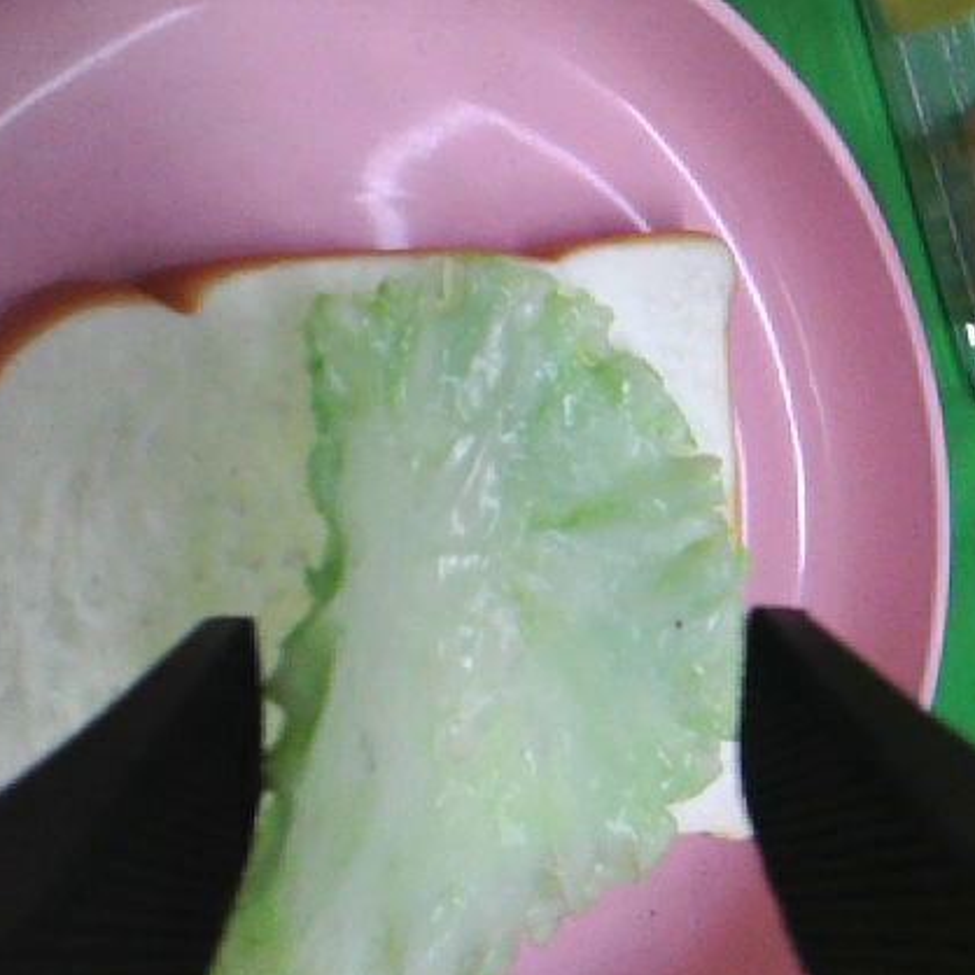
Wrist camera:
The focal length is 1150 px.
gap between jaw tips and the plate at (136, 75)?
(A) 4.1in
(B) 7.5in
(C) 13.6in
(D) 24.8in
(A)
